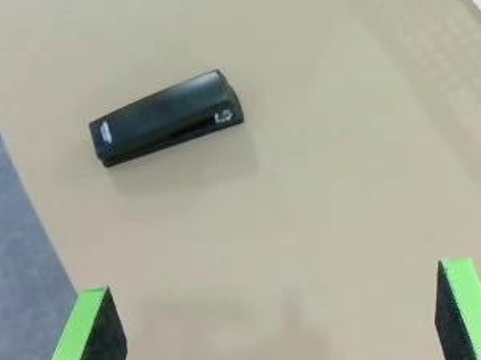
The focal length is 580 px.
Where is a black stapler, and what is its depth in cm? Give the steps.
Pixel: (201, 107)
Edges: (94, 141), (234, 94)
Span in pixels = √((234 − 94)² + (141 − 94)²) = 148 px
Actual span ≈ 11.4 cm
Distance from the camera = focal length × actual span / span in pixels = 580 × 11.4 / 148 = 44.7 cm
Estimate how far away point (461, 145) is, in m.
0.458
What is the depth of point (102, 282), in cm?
43.7
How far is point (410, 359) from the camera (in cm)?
40.8
